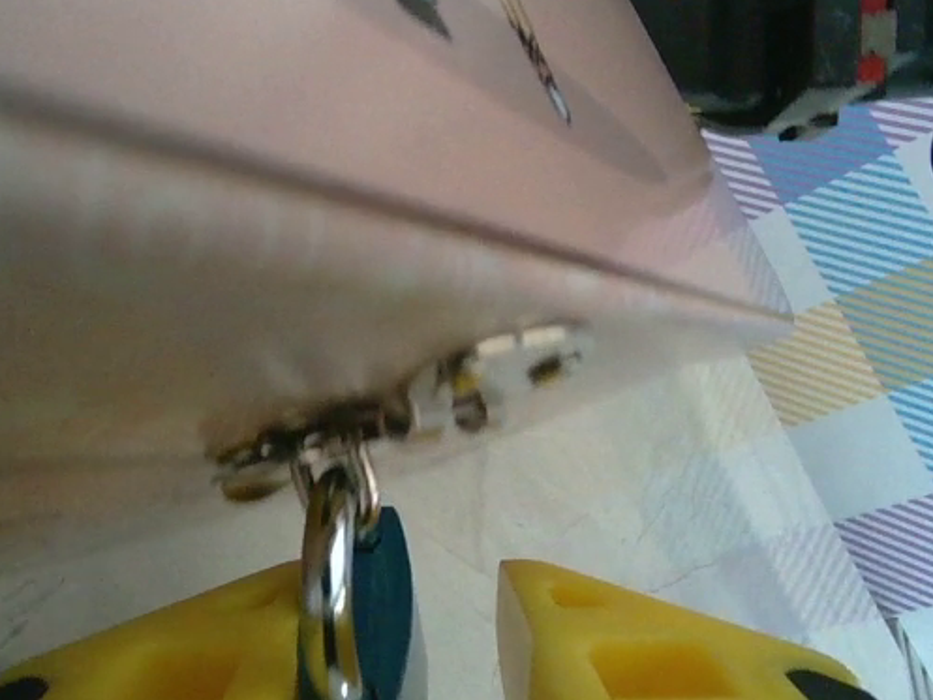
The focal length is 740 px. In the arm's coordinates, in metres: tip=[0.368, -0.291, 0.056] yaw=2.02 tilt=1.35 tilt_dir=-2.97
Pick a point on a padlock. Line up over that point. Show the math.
Padlock: at (363, 655)
Going straight down, the gripper lands at: (213, 665)
Offset right in the picture ≈ -0.015 m (measured in the arm's xy plane; from this camera angle, the point appears right of the landing spot)
Offset up in the picture ≈ -0.013 m
Picture right, in the arm's axes = (cos(yaw), sin(yaw)) = (cos(2.02), sin(2.02)) = (-0.434, 0.901)
Picture up, in the arm's axes = (-sin(yaw), cos(yaw)) = (-0.901, -0.434)
Move = offset right · picture right + offset up · picture up = -0.015 · (-0.434, 0.901) + (-0.013) · (-0.901, -0.434) = (0.018, -0.008) m
Goal = tip + move = (0.368, -0.291) + (0.018, -0.008) = (0.386, -0.299) m
Distance to move = √(0.018² + (-0.008)²) = 0.01970 m
Lined up already (within 0.02 m)? 0.01970 < 0.02, so yes
